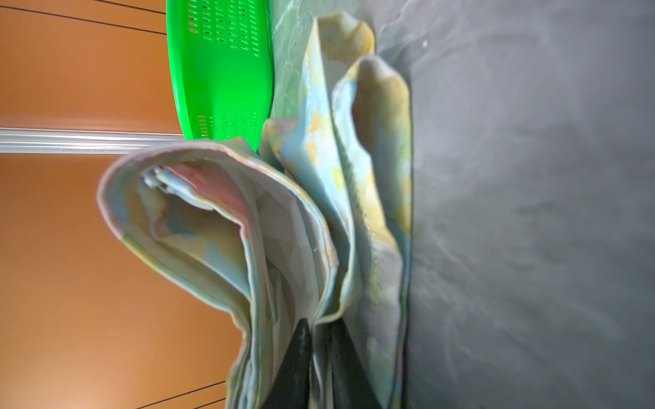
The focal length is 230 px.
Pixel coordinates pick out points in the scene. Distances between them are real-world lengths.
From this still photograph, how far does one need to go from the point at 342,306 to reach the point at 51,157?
84.8cm

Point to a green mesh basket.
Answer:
(219, 70)

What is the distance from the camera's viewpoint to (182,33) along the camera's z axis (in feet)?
0.67

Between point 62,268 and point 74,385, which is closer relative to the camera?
point 74,385

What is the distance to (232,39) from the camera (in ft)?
0.79

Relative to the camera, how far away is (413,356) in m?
0.07

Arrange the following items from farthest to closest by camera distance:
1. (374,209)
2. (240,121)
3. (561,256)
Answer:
(240,121) > (374,209) > (561,256)

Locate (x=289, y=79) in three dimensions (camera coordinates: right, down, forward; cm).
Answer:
(-2.6, -9.8, 20.3)

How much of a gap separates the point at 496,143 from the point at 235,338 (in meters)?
0.72

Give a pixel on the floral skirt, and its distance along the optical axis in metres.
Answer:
(372,212), 0.072 metres

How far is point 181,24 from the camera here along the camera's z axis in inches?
8.14

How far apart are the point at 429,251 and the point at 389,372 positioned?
1.66 inches

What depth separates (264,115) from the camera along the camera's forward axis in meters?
0.29

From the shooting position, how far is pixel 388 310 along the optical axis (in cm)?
7.5

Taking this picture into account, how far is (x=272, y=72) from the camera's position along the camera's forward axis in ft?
0.88

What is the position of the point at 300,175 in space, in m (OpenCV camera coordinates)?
(-0.008, -0.009, 0.096)

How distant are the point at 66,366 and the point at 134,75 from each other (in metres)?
0.61

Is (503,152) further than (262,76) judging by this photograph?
No

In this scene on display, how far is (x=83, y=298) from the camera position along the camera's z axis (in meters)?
0.53
